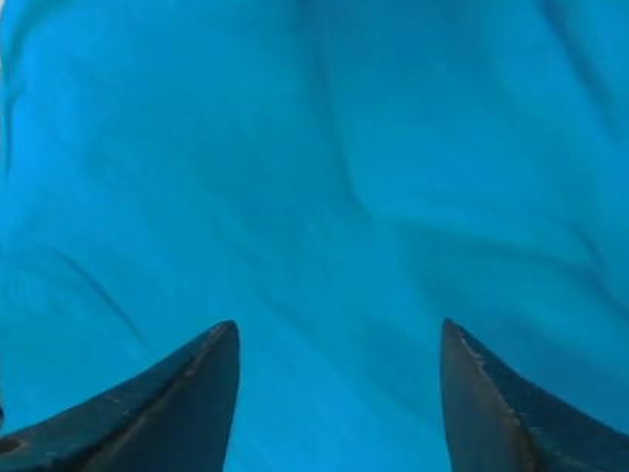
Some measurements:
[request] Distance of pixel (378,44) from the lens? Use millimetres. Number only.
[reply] 195
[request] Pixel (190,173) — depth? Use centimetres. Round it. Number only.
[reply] 24
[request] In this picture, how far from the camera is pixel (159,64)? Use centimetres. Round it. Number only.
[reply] 23
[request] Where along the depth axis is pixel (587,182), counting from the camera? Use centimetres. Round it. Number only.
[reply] 17
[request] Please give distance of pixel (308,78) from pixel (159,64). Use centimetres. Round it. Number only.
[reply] 6
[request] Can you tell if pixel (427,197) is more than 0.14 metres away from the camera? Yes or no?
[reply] yes
